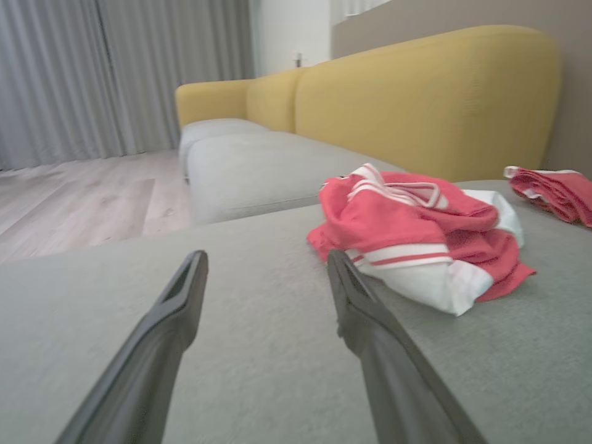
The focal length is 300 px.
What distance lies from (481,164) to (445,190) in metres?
0.548

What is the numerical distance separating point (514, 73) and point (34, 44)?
12.614 feet

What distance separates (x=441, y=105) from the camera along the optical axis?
765 millimetres

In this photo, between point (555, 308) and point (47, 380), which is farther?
point (555, 308)

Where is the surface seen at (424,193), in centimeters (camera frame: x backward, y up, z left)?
(-30.1, 2.7, -12.2)

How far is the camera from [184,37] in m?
3.097

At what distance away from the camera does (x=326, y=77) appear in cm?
130.5

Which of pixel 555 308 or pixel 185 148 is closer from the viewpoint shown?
pixel 555 308

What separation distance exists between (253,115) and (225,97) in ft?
1.184

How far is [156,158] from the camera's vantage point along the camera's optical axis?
2.977 meters

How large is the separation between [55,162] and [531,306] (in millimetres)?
4015

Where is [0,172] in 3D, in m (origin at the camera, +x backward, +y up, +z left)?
(-2.758, 0.527, 3.054)

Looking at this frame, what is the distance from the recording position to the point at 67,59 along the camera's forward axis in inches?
109.39

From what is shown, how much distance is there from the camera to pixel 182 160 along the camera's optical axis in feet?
5.706

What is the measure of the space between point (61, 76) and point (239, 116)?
1942 millimetres

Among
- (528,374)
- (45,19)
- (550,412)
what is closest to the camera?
(550,412)

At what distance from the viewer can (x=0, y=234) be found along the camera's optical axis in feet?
4.383

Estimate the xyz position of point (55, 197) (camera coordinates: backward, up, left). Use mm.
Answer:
(-1860, 170, 1622)

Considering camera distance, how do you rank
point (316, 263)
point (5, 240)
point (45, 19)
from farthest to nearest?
1. point (45, 19)
2. point (5, 240)
3. point (316, 263)

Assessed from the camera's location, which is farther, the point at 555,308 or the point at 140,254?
the point at 140,254

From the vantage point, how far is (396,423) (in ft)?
0.201

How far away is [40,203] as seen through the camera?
5.736 ft

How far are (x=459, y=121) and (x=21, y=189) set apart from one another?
2.858 m
